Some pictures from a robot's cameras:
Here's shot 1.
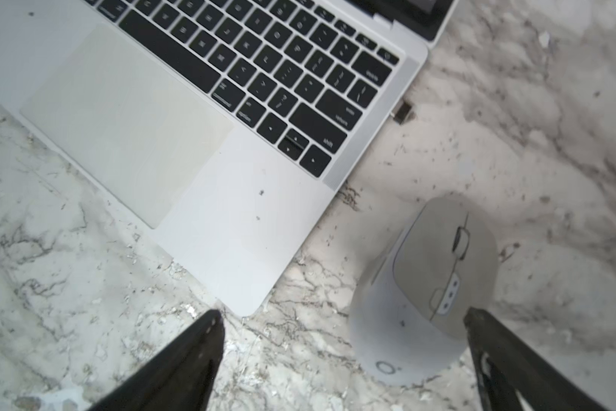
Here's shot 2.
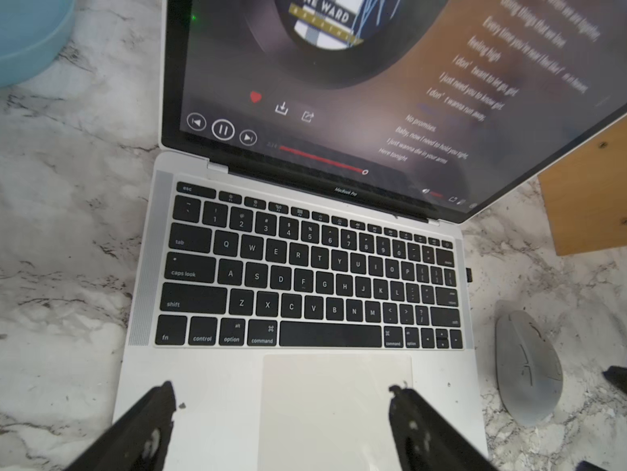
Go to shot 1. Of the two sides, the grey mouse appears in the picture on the right.
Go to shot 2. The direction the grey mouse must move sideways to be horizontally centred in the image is left.
